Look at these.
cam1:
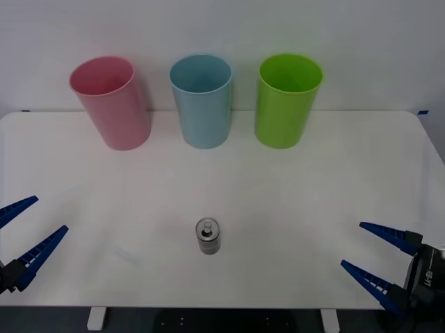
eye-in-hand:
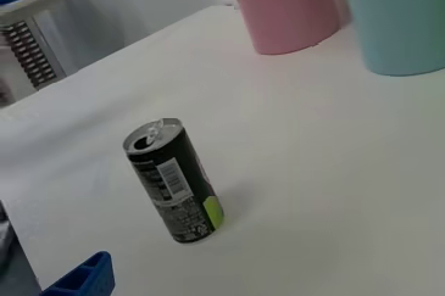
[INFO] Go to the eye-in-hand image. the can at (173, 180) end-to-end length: 4.4in
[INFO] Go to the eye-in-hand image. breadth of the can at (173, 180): 2.0in
